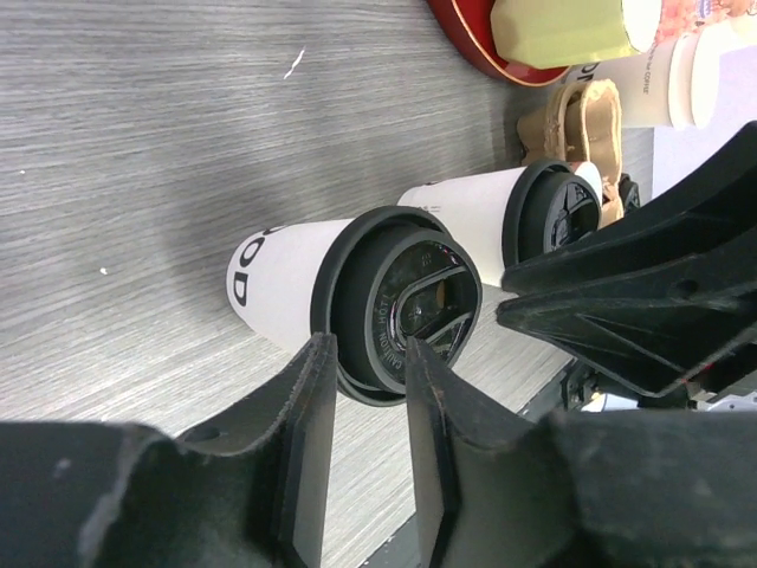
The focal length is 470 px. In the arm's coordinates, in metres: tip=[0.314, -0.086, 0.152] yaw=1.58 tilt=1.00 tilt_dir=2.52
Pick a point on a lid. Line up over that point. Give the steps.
Lid: pixel (408, 283)
Spot straight below the gripper: (194, 295)
Gap right in the image ≈ 0.040 m
Gap up in the image ≈ 0.014 m
Image right, in the arm's axes = (cos(yaw), sin(yaw)) = (cos(1.58), sin(1.58)) = (-0.009, 1.000)
Image up, in the arm's axes = (-sin(yaw), cos(yaw)) = (-1.000, -0.009)
Move = gap right × image right + gap up × image up = 0.040 × (-0.009, 1.000) + 0.014 × (-1.000, -0.009) = (-0.014, 0.040) m
Goal = tip + move = (0.314, -0.086) + (-0.014, 0.040) = (0.300, -0.046) m
Length of the move = √((-0.014)² + 0.040²) = 0.042 m
Lined up before moving (within 0.02 m)? 0.042 ≥ 0.02, so no
